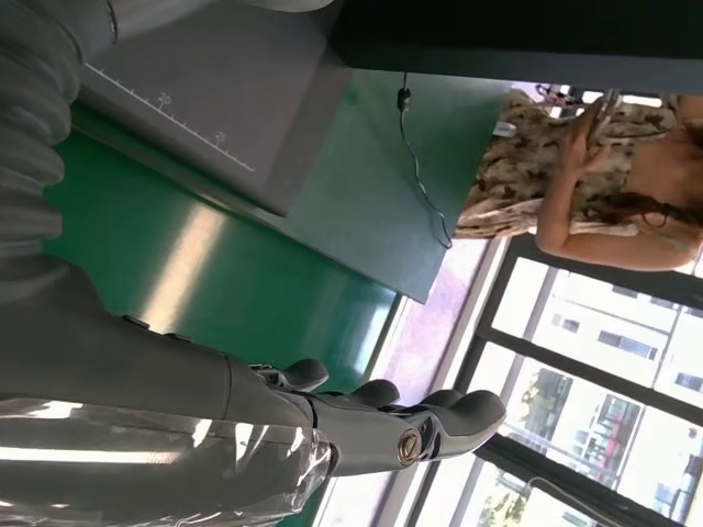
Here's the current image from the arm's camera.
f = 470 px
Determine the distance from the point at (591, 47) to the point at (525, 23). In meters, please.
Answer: 0.044 m
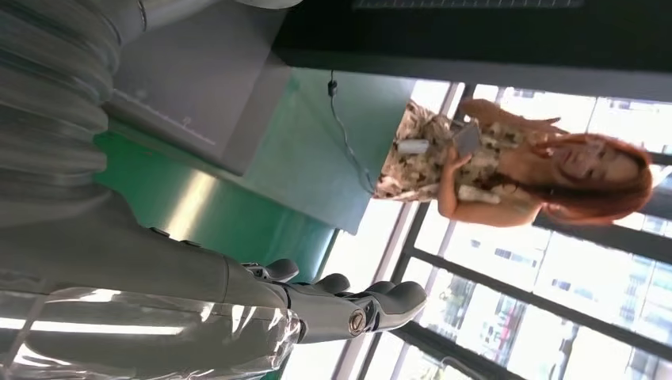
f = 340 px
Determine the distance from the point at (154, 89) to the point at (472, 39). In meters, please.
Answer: 0.243 m
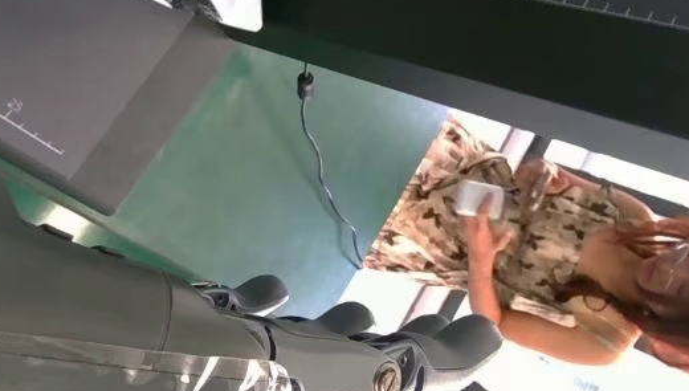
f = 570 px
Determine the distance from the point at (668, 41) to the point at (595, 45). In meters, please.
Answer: 0.025 m
